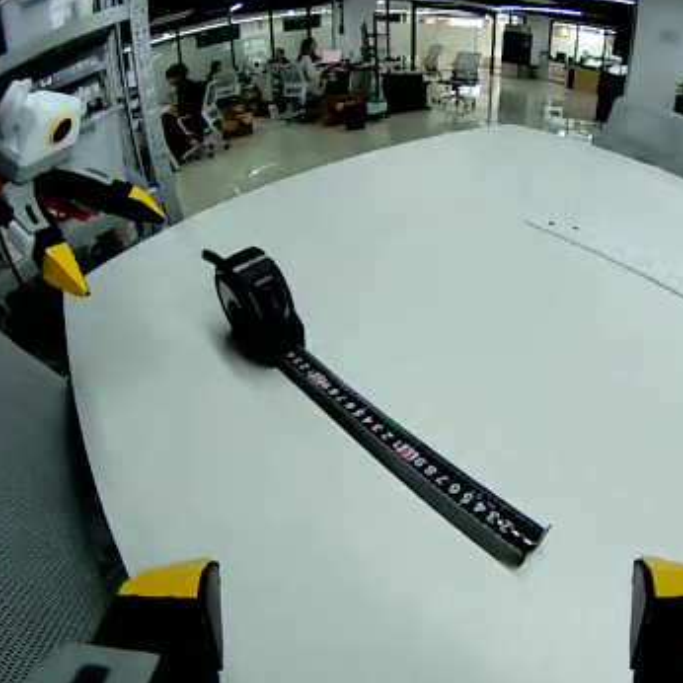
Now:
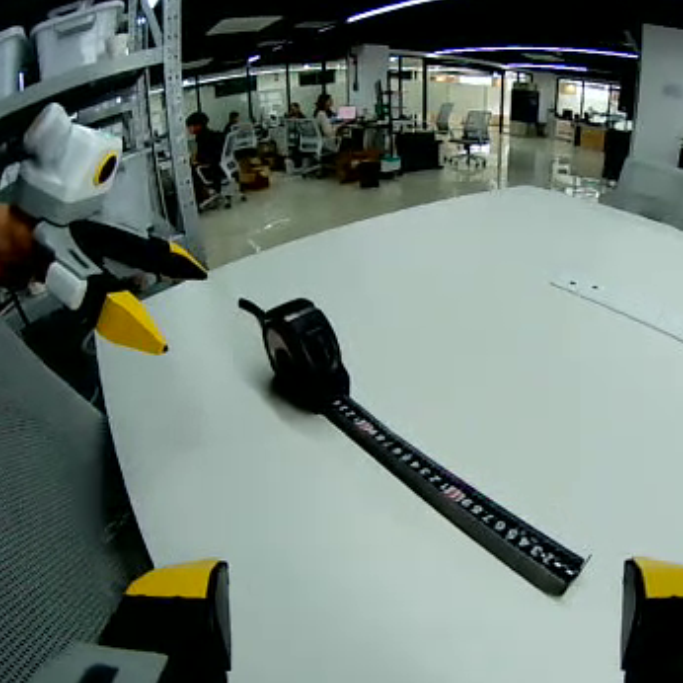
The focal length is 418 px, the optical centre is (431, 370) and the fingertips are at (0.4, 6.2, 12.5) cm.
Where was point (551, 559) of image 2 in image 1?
[509, 527]
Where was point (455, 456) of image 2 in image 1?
[411, 415]
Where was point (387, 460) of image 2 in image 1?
[340, 416]
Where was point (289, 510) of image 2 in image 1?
[240, 472]
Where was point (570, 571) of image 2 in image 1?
[529, 541]
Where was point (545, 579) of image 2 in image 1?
[501, 548]
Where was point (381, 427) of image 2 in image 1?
[335, 379]
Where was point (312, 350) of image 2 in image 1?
[261, 301]
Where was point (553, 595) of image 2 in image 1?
[510, 565]
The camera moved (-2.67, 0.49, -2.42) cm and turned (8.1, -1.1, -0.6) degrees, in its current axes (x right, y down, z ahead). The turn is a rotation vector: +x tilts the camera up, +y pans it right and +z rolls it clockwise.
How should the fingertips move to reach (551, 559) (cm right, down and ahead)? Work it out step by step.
Same point in image 1: (509, 527)
Lens distortion: too large to triangulate
Depth by eye ≈ 23.7 cm
Right of the camera ≈ 7.6 cm
Down from the camera ≈ 11.9 cm
Offset = (right, down, depth) - fingertips = (7.6, 11.9, 23.7) - (0.4, 6.2, 12.5) = (7.2, 5.7, 11.2) cm
Would closing now pinch that exact spot? no
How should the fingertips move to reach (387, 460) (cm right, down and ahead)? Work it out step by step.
Same point in image 1: (340, 416)
Lens distortion: small
Without the rotation = (340, 416) rotated by (-8.1, 1.1, 0.6) degrees = (345, 476)
Parallax in x = 345 - 387 = -42 px
Pixels from centre = 345 - 431 = -86 px
Depth = (focal length × move right - pixels from centre × move ahead) / parallax = (418 × (-2.67) - (-86) × (-2.42)) / (-42) = (-1116.06 - 208.12) / (-42) = -1324.18 / (-42) = 31.5 cm
Right of the camera ≈ -3.4 cm
Down from the camera ≈ 7.0 cm
Offset = (right, down, depth) - fingertips = (-3.4, 7.0, 31.5) - (0.4, 6.2, 12.5) = (-3.8, 0.8, 19.0) cm
Would closing now pinch that exact spot? no
